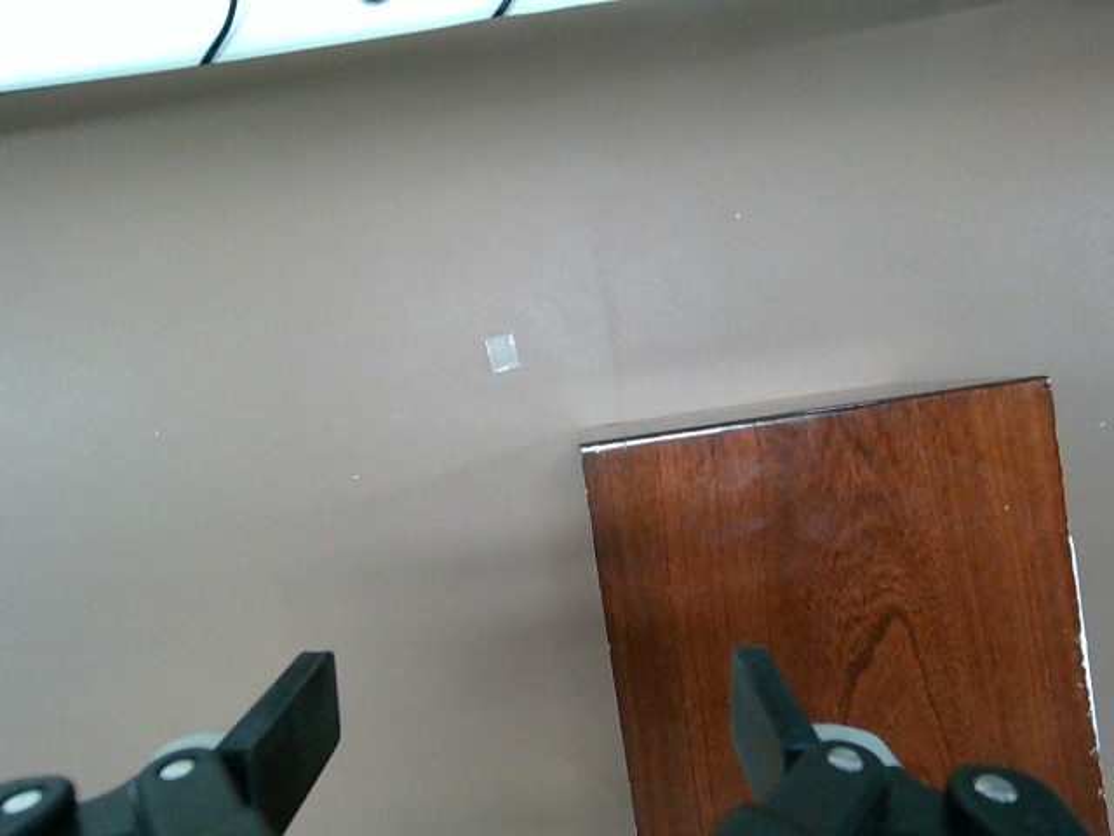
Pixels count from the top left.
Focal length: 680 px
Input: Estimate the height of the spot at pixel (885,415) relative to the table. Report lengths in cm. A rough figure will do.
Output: Its height is 21 cm.
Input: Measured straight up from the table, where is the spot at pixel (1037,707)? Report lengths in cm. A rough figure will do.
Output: Its height is 21 cm.
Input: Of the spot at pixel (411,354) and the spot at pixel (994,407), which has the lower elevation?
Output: The spot at pixel (411,354) is lower.
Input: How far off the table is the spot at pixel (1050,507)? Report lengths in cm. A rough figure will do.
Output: It's 21 cm up.
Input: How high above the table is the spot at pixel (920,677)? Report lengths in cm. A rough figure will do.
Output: It's 21 cm up.
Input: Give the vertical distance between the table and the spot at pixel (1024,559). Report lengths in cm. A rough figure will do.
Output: It's 21 cm up.
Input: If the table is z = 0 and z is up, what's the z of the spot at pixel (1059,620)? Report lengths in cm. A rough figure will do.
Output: Its height is 21 cm.
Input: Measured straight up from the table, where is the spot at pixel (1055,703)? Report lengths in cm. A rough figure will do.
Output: It's 21 cm up.
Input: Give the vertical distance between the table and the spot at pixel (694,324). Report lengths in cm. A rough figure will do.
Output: It's 0 cm up.
